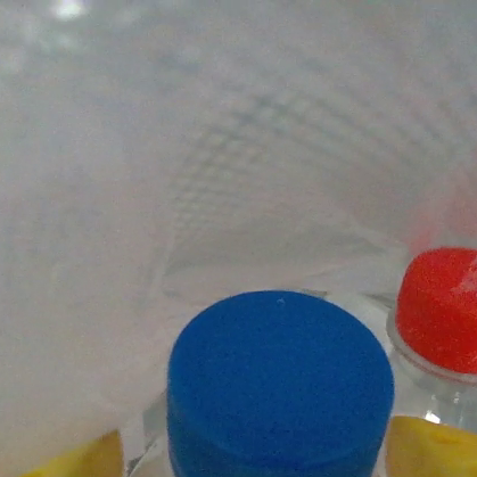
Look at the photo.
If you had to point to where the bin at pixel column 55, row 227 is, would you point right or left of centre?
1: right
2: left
2: left

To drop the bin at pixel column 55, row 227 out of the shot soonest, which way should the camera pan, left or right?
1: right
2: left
1: right

